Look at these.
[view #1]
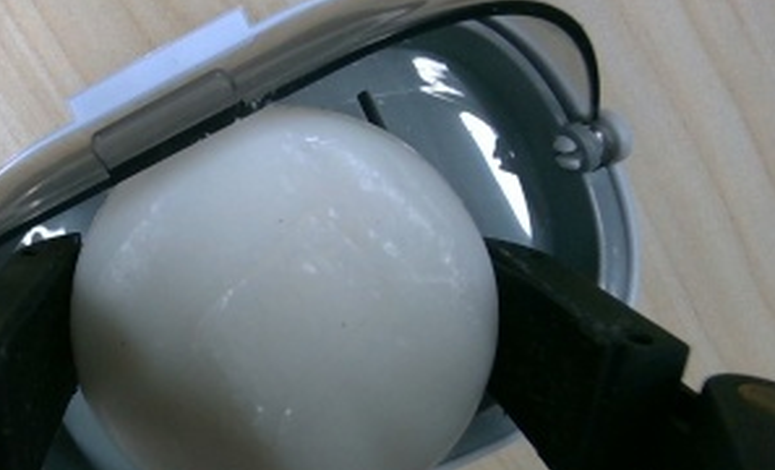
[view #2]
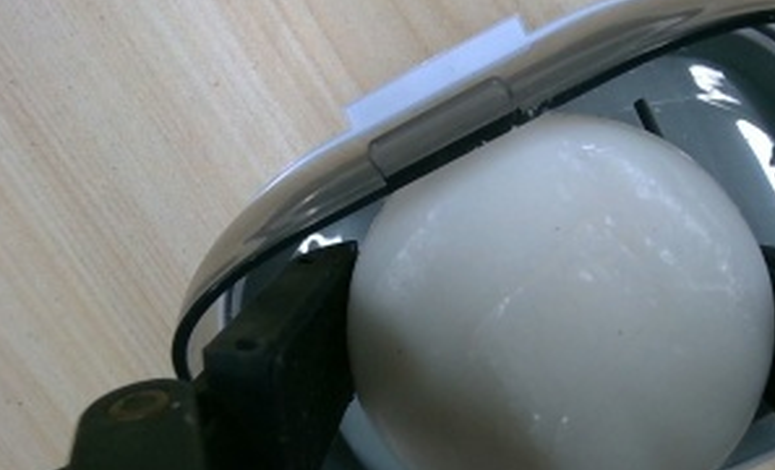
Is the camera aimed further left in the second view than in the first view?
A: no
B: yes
B
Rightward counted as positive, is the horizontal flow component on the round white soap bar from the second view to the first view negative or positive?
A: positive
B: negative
B
